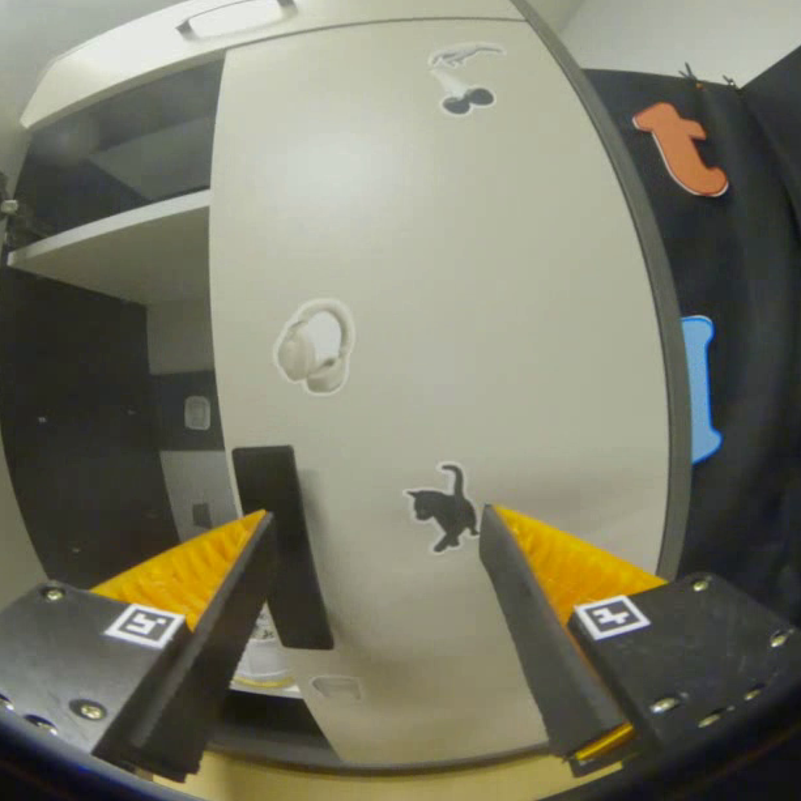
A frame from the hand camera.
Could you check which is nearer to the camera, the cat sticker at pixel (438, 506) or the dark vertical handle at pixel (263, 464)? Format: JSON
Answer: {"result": "dark vertical handle"}
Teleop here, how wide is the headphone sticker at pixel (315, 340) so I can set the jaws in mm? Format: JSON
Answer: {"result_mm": 38}
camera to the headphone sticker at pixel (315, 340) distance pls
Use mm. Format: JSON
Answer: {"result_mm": 212}
